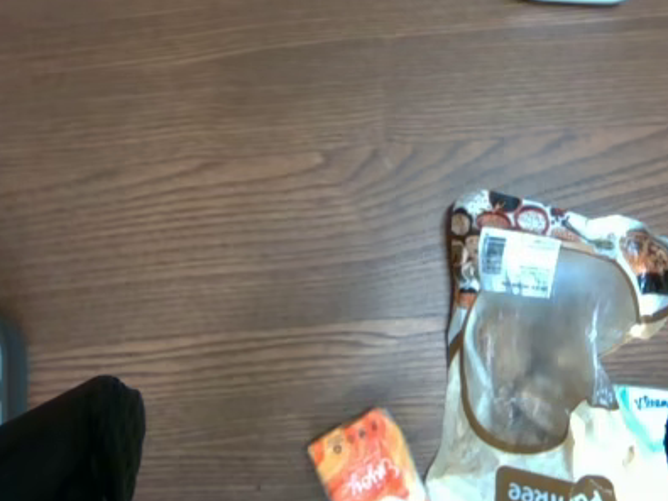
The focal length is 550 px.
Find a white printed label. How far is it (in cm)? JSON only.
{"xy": [518, 256], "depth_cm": 32.6}
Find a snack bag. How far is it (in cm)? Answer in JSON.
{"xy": [359, 454], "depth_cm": 32.4}
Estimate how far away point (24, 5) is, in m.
0.42
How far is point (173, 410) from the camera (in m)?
0.35
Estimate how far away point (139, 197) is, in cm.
38.6
